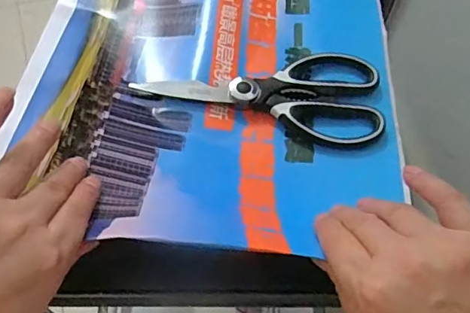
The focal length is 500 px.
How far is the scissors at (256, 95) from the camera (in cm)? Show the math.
Opposite edges: (128, 85), (377, 85)
Actual size across the line of sight ≈ 19.7 cm
Apparent size = 377 - 128 = 249 px
Depth = focal length * actual size / apparent size = 500 * 19.7 / 249 = 39.6 cm
